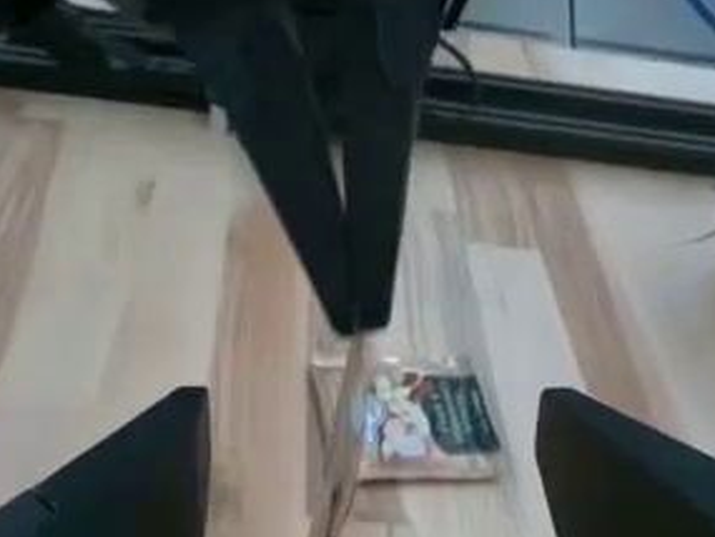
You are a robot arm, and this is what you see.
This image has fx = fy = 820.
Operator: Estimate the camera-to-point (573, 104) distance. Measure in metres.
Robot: 0.58
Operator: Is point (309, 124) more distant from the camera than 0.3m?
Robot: No.
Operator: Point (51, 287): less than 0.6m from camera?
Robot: Yes.
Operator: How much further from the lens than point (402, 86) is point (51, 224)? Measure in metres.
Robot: 0.28
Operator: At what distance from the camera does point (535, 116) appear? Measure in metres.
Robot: 0.56
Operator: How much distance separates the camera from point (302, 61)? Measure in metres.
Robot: 0.13
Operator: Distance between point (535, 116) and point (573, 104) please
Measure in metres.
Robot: 0.04
